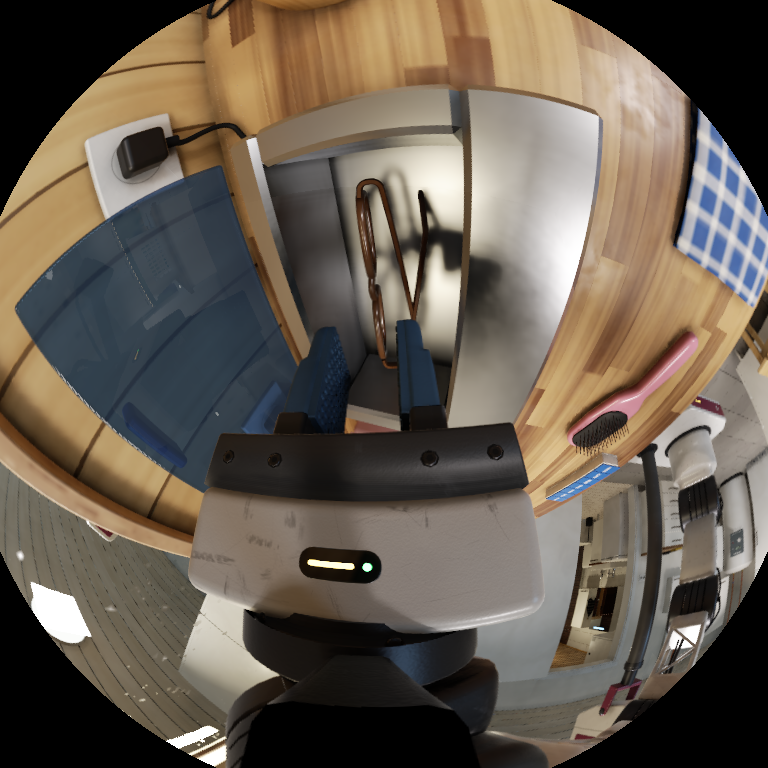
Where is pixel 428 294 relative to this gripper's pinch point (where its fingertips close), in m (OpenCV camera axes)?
(0.039, -0.047, 0.041)

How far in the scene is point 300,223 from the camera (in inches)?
4.36

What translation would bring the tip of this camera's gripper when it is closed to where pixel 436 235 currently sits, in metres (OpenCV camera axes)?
(0.039, -0.075, 0.006)

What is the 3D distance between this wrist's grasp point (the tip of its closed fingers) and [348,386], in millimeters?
23

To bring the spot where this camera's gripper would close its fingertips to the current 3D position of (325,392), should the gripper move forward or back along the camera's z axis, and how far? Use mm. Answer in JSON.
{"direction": "back", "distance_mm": 34}

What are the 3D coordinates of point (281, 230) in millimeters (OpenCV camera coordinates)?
(-50, -75, 100)

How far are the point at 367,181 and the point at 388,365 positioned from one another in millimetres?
130

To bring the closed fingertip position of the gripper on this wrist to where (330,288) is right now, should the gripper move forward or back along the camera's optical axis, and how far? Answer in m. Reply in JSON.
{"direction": "forward", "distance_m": 0.025}

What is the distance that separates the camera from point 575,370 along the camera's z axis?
0.721 feet

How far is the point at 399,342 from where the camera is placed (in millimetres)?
104

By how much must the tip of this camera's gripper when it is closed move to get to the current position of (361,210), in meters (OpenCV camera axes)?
(-0.004, -0.069, -0.026)

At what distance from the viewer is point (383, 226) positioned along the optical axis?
142mm

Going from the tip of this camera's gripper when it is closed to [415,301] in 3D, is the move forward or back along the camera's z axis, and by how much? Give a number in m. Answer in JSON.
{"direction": "forward", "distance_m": 0.021}

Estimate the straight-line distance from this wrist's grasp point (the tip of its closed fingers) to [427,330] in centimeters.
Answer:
8.2

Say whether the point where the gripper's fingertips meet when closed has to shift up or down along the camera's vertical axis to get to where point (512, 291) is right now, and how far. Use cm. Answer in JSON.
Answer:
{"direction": "up", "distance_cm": 2.0}

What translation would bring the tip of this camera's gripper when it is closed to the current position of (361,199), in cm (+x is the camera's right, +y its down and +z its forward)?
(-0.5, -7.6, -2.7)

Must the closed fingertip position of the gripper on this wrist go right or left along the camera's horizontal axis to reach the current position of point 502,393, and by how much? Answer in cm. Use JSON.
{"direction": "right", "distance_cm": 7.2}

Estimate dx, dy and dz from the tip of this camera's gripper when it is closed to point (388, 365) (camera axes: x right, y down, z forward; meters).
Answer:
(0.010, 0.002, 0.064)

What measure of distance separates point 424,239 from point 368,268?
3.5cm
